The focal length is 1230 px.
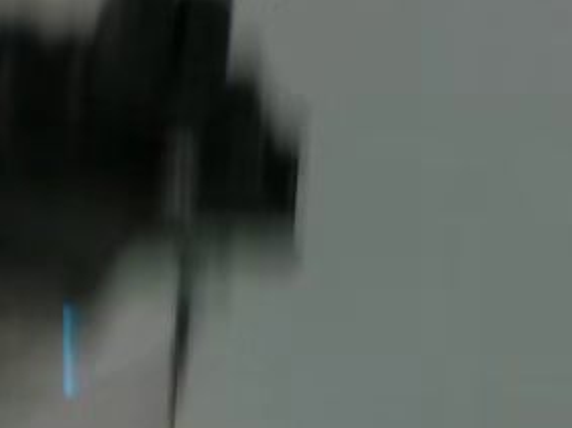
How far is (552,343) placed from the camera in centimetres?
73.3

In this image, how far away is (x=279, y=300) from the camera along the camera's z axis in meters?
0.72

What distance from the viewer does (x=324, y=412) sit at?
740 millimetres

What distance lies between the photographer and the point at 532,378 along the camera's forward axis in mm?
738

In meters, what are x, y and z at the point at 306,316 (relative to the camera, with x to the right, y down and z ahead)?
(0.011, 0.060, 0.726)

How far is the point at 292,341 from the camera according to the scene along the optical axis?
2.393 ft

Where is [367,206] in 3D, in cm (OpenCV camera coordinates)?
(4.6, -0.4, 71.2)

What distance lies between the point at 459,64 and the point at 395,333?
162mm

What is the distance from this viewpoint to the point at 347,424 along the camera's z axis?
2.436 feet

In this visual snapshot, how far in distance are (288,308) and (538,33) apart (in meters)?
0.21

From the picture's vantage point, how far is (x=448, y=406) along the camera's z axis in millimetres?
740

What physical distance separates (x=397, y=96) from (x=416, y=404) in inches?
7.35

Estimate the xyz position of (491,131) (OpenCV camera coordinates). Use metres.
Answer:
(0.117, -0.048, 0.703)

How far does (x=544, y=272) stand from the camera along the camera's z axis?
72.2 centimetres

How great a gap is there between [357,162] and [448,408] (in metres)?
0.16

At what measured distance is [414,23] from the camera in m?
0.69

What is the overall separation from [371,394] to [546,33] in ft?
0.77

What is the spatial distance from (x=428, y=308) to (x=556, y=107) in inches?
5.48
